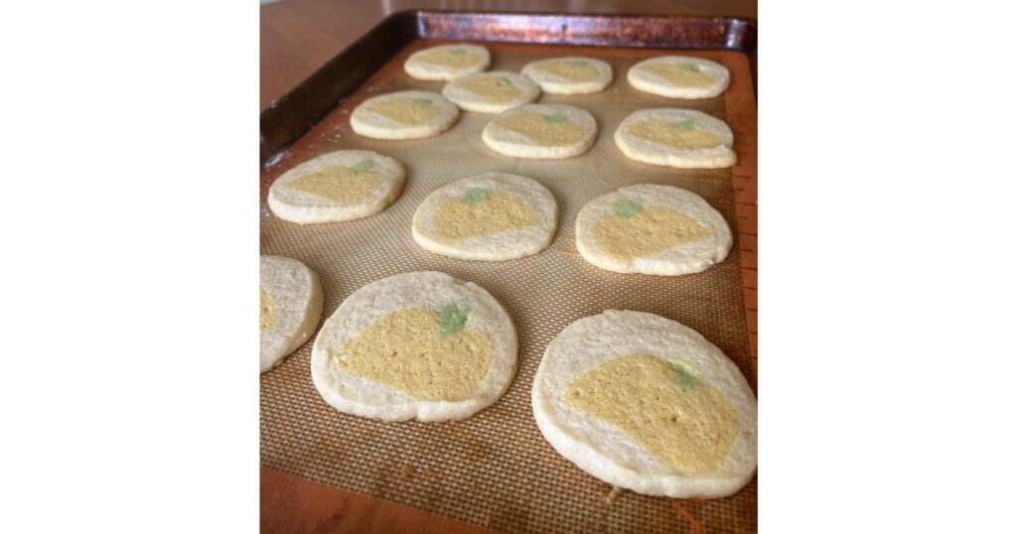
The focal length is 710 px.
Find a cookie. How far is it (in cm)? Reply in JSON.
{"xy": [647, 406], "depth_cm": 20.7}
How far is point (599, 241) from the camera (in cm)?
26.7
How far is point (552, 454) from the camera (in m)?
0.203
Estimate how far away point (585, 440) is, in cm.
20.0
